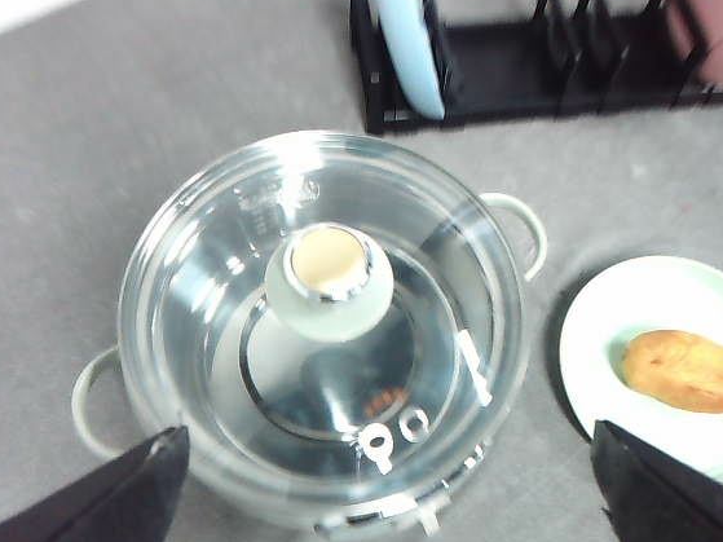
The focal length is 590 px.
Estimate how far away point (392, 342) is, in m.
0.45
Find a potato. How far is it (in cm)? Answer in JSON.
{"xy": [682, 369], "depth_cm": 45.2}
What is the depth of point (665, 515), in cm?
9.6
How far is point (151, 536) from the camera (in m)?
0.11
